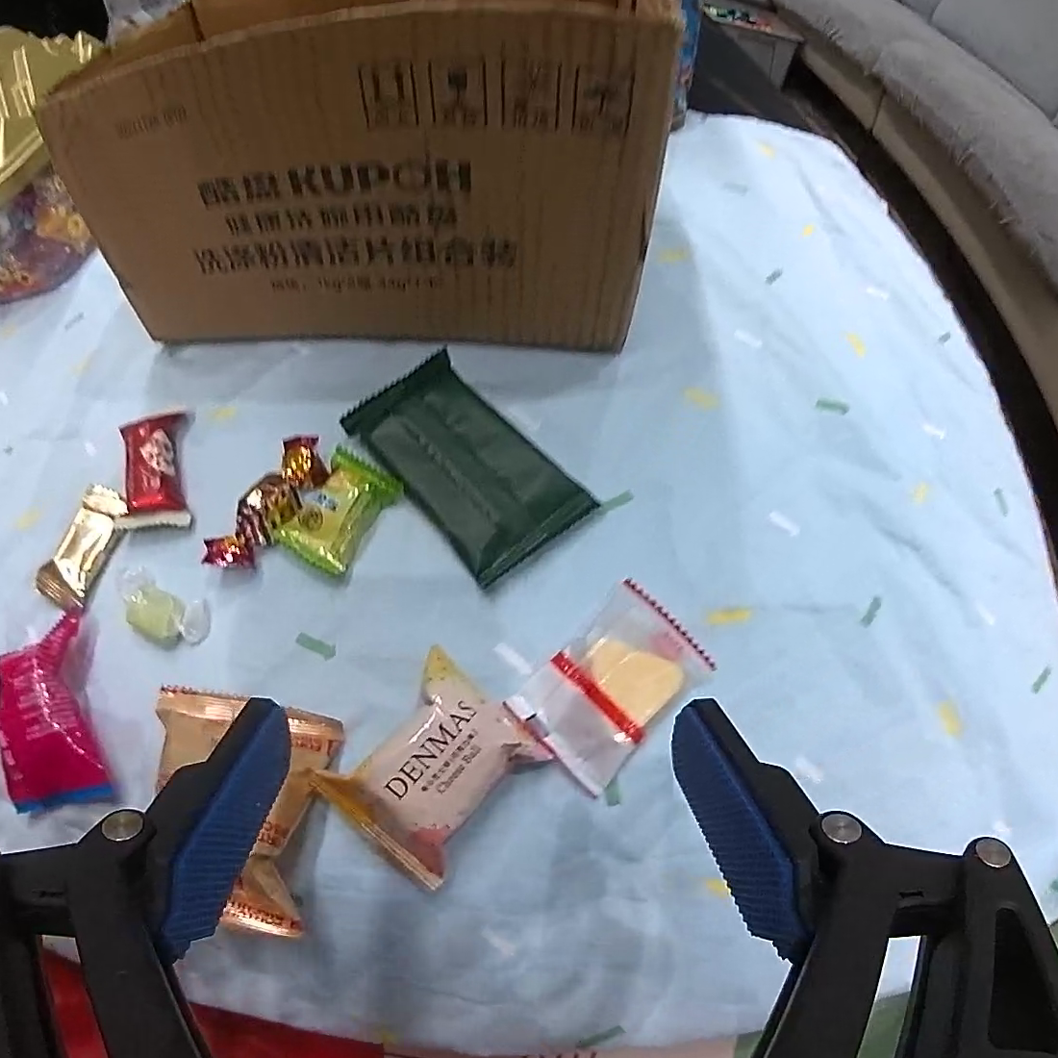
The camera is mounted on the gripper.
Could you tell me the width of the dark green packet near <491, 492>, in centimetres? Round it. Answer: Somewhere near 5 cm.
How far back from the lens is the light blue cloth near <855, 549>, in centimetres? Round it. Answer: It's 20 cm away.
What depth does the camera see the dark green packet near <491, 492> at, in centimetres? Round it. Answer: Looks like 21 cm.
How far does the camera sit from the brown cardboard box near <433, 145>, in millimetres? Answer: Close to 157 mm.
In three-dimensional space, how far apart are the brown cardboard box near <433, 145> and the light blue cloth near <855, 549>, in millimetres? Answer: The distance is about 212 mm.
